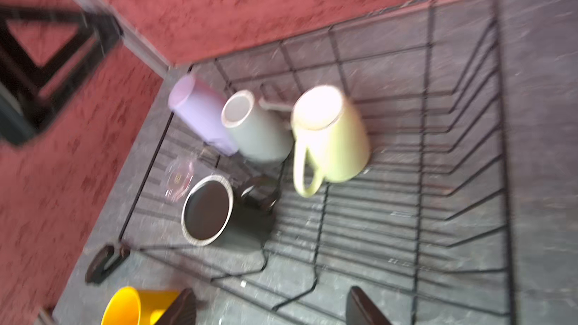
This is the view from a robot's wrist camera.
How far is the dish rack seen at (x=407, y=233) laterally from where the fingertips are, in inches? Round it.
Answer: right 7
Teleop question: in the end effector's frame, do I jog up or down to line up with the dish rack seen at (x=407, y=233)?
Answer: down
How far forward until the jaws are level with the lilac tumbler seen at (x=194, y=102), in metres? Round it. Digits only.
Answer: 0.30
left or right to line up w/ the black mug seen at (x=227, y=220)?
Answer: left
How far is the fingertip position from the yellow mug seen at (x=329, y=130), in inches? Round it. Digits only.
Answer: 7
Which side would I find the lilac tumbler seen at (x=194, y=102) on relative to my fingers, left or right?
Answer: left
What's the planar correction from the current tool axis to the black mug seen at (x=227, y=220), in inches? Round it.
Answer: left 2; down 3
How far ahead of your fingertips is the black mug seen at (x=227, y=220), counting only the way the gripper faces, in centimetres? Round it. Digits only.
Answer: 15
